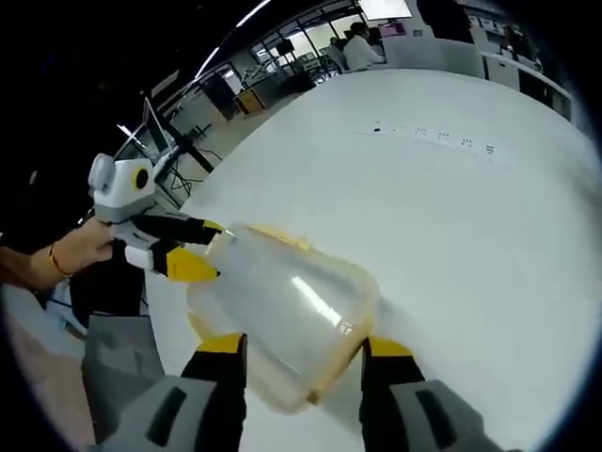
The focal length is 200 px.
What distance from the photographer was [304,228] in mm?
256

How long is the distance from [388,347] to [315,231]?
0.574 ft

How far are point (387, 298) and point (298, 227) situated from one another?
0.145 meters

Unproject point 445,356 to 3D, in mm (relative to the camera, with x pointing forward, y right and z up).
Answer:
(111, 117, -94)

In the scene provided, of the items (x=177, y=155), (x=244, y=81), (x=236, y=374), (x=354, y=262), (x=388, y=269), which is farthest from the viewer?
(x=244, y=81)

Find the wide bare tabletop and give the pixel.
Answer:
(490,235)

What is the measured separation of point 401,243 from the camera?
18.5 cm

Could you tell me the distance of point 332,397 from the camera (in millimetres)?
134

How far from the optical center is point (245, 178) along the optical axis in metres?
0.420

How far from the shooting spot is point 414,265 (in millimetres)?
167

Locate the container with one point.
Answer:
(283,311)

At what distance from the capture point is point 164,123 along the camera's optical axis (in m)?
0.536

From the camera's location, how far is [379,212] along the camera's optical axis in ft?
0.709

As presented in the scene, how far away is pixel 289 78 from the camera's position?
143.18 inches

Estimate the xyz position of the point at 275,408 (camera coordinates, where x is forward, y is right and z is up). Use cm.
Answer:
(14.4, -2.7, -16.4)

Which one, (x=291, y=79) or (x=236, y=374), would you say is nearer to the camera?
(x=236, y=374)

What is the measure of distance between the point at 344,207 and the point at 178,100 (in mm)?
6467

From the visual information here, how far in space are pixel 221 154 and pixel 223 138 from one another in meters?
1.174

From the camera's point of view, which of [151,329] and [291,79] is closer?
[151,329]
